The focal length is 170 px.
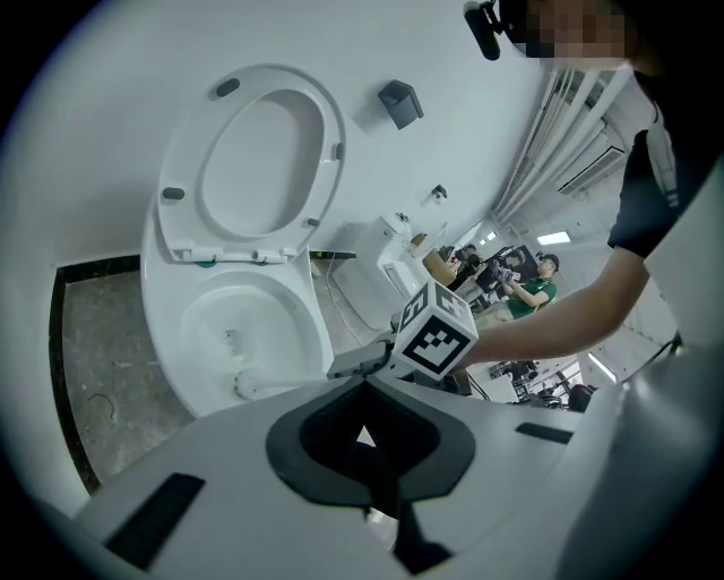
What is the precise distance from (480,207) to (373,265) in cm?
319.0

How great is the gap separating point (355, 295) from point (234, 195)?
3.475 ft

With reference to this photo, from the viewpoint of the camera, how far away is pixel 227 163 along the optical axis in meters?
0.220

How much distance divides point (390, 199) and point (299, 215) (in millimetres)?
1025

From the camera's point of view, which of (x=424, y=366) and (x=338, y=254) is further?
(x=338, y=254)

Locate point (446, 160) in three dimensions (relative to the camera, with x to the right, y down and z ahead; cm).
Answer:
(67.0, -103.1, 106.2)

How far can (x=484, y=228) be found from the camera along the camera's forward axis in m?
4.554

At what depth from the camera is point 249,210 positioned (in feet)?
1.050

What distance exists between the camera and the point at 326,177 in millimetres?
365

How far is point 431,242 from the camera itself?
1.883 meters

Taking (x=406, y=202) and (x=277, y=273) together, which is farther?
(x=406, y=202)

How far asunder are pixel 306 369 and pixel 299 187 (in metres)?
0.458

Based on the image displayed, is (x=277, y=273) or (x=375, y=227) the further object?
(x=375, y=227)

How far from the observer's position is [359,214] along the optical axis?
1.143 meters

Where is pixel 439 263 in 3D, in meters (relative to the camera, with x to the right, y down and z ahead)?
(1.120, -0.408, 2.282)

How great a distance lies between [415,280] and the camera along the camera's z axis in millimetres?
1318

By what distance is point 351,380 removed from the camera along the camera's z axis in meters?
0.099

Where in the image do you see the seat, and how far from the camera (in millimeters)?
(255, 160), 256 millimeters
